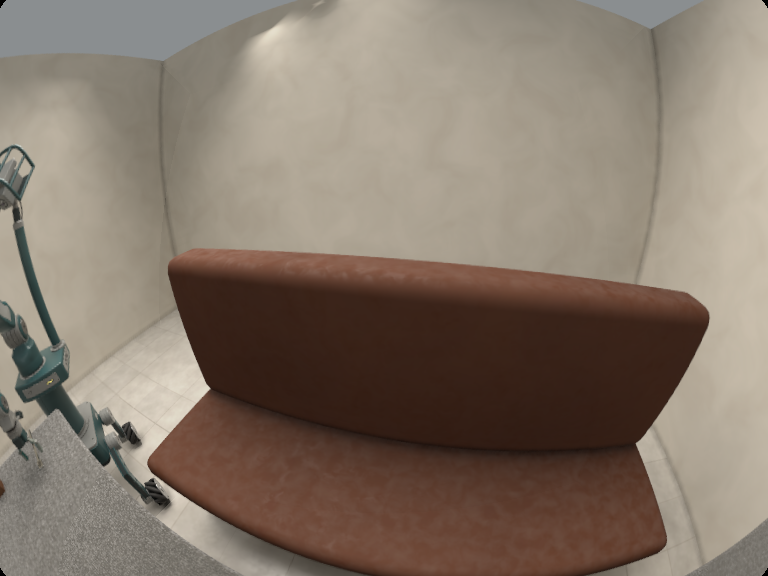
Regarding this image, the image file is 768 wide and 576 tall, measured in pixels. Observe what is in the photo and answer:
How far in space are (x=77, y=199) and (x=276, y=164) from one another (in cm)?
185.3

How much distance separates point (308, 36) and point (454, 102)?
3.954 feet

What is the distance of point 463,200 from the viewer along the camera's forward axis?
5.886ft

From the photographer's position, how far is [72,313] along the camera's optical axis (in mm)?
1372

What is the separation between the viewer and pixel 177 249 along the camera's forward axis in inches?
100.52

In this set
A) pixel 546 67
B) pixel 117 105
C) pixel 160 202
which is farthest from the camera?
pixel 160 202

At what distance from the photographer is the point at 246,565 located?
687 mm

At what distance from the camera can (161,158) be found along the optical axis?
2.138m

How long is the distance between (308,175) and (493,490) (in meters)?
2.115

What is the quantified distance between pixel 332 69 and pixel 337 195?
37.40 inches

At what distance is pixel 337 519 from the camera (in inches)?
23.28

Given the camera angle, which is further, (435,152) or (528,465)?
(435,152)

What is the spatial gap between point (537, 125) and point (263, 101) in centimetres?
199.1

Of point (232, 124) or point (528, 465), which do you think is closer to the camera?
point (528, 465)

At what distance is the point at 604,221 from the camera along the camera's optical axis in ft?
5.200

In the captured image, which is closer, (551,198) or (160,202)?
(551,198)

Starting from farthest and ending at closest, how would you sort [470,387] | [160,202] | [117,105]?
[160,202]
[117,105]
[470,387]

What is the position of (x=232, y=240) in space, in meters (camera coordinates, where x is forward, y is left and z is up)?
(2.331, 1.376, 0.431)

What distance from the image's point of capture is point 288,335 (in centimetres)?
74.7

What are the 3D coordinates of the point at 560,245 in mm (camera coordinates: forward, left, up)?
(1745, -1247, 300)

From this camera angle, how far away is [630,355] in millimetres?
545

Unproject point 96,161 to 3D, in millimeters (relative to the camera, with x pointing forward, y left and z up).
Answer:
(1400, 2494, 1097)

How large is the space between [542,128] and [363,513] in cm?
215.2
